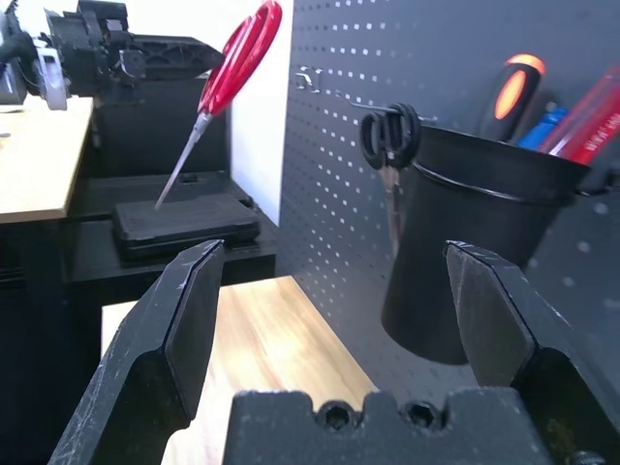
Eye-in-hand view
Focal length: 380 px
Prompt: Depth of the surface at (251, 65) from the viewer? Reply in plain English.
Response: From the viewpoint of this photo, the surface at (251, 65) is 0.277 meters away.

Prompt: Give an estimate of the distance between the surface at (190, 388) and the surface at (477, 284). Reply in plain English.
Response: The surface at (477, 284) lies at a distance from the surface at (190, 388) of about 0.078 meters.

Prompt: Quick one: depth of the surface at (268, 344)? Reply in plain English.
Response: From the viewpoint of this photo, the surface at (268, 344) is 0.500 meters away.

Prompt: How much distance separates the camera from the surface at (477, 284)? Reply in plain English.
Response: The photo places the surface at (477, 284) at a depth of 0.104 meters.

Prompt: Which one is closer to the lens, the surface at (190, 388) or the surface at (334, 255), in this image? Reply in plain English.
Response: Of the surface at (190, 388) and the surface at (334, 255), the camera is closer to the surface at (190, 388).

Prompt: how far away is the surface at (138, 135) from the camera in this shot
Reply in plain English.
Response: The distance from the camera to the surface at (138, 135) is 1.371 meters.

